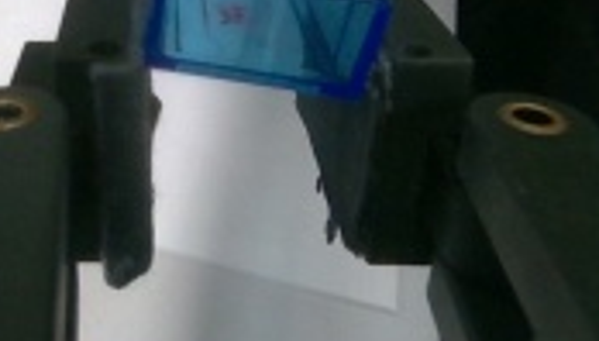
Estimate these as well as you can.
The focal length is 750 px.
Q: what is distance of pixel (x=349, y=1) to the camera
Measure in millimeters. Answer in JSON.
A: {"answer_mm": 85}
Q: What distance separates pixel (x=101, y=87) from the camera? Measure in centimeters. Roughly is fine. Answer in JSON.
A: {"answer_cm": 8}
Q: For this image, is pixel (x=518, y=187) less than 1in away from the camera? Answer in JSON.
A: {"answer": false}
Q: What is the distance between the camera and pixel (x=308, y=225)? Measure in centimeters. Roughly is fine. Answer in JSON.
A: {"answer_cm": 22}
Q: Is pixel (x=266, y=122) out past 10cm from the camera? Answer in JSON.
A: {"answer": true}
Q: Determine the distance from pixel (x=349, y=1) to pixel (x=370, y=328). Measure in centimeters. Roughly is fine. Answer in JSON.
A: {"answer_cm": 15}
